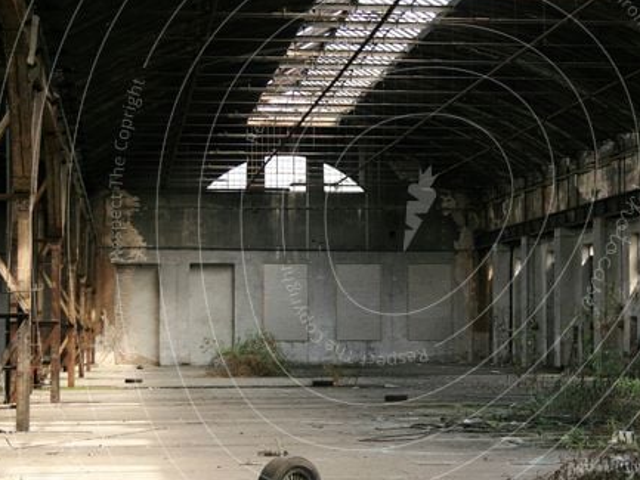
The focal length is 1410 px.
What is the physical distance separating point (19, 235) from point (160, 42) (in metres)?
9.99

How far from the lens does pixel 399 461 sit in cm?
1601

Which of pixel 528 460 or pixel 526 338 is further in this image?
pixel 526 338

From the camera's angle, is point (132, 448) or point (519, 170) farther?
point (519, 170)

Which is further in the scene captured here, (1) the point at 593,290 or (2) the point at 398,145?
(2) the point at 398,145

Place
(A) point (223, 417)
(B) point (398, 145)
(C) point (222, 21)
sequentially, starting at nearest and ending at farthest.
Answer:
(A) point (223, 417) < (C) point (222, 21) < (B) point (398, 145)

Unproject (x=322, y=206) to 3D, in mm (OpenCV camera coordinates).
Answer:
(118, -1295, 53851)

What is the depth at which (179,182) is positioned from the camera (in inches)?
2083

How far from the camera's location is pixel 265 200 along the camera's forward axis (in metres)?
53.9

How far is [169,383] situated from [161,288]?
15204 millimetres

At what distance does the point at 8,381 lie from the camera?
2419 cm

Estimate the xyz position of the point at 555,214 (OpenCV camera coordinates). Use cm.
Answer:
(783, -84, 4661)

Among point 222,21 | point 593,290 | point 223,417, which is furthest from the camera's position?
point 593,290

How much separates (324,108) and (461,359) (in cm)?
1516

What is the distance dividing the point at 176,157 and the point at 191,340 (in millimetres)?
7104

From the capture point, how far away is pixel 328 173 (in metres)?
53.7

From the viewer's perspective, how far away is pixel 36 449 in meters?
17.4

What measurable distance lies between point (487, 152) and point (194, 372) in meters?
12.9

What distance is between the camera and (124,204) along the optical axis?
5283 centimetres

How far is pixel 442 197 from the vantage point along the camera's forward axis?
55934mm

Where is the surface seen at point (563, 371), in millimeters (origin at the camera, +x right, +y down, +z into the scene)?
(7388, 3992, 42343)

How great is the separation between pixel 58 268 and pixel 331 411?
18.4 feet

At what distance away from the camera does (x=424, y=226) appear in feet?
182
